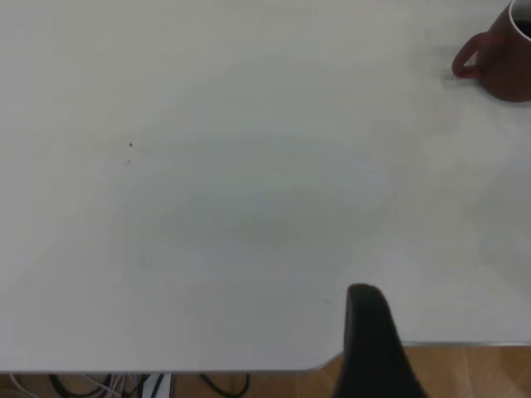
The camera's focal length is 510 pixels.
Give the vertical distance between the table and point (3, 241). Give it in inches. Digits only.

0.0

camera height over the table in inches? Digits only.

18.5

